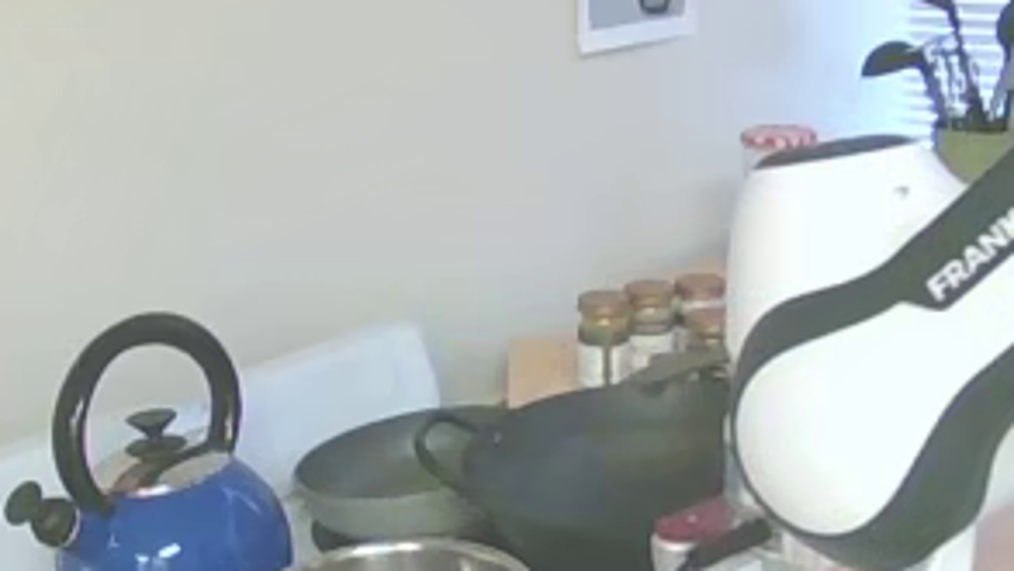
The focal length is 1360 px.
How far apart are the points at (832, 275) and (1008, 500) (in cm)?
12.1
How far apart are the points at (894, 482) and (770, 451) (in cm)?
4.5
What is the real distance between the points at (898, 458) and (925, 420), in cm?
1.6
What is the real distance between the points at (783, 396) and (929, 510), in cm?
5.9
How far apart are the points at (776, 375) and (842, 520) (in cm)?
5.3
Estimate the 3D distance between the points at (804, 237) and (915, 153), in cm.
5.3
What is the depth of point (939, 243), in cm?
41.4
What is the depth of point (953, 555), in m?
0.665
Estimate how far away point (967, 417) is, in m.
0.418
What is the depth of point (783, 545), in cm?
59.0
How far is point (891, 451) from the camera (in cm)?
43.4
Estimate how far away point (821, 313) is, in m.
0.449
